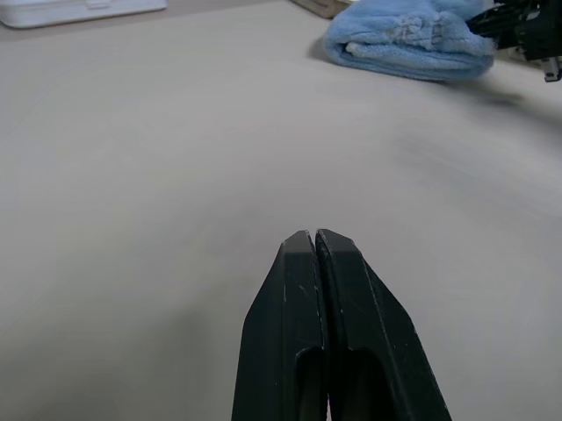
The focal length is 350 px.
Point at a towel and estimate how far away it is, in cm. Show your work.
Position in the image: (420, 39)
Endpoints: (324, 40), (492, 40)
Apparent size = 492 − 324 = 168 px
Physical size ≈ 15.1 cm
Depth = focal length × physical size / apparent size = 350 × 15.1 / 168 = 31.5 cm
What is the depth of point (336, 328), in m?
0.062
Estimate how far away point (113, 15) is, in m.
0.432
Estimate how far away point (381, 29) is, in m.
0.332
